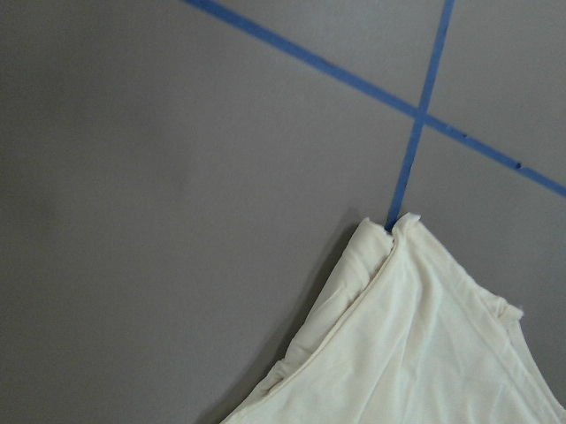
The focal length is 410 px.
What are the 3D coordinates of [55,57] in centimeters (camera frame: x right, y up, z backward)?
(-13.3, 9.1, -23.8)

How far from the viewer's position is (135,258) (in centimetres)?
26.0

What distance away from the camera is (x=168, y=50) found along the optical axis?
0.865 feet

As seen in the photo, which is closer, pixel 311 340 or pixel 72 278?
pixel 72 278

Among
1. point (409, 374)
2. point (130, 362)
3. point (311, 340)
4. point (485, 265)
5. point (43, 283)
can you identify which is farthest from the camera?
point (485, 265)

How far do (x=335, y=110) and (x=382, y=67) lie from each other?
5.7cm

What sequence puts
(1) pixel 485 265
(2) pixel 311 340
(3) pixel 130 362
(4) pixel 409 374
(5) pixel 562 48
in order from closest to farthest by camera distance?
(3) pixel 130 362 → (2) pixel 311 340 → (4) pixel 409 374 → (1) pixel 485 265 → (5) pixel 562 48

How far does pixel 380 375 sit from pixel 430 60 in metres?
0.261

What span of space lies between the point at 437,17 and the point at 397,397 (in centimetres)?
31.7

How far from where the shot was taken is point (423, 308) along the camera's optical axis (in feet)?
1.101

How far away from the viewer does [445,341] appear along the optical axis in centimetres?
35.0

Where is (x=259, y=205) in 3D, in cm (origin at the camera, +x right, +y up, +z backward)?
(-1.7, 0.6, -29.2)

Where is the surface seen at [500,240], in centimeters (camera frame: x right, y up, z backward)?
(20.6, -2.5, -39.0)

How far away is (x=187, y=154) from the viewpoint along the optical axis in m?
0.270

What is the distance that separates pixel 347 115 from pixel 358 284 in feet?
0.424

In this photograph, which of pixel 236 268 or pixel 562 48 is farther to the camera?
pixel 562 48

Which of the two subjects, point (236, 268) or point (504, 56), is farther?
point (504, 56)

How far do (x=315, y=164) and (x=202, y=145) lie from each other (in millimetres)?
86

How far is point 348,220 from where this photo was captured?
1.054 feet

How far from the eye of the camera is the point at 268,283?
296mm

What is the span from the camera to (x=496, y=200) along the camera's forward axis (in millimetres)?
386

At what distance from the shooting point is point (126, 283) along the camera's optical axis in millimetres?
258

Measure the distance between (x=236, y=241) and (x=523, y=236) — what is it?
29.3 centimetres
